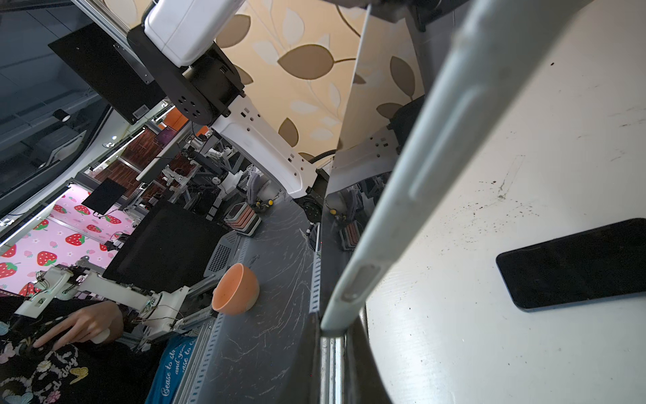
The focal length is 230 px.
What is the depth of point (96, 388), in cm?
66.2
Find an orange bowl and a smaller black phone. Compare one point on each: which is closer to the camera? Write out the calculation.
Orange bowl: pixel (236, 292), depth ≈ 55.2 cm
Smaller black phone: pixel (582, 267), depth ≈ 24.7 cm
Compare the depths: 24.7 < 55.2
Closer to the camera: smaller black phone
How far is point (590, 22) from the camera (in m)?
0.427
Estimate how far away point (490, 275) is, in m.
0.302
